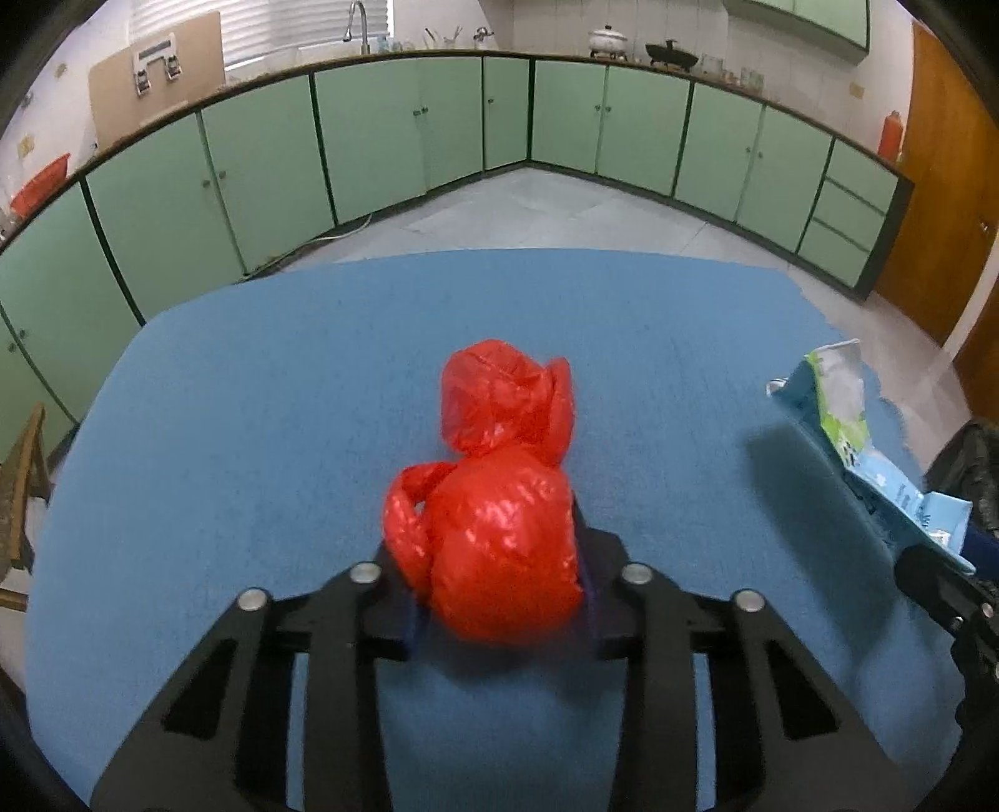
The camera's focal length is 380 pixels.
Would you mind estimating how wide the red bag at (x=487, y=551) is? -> ~0.046 m
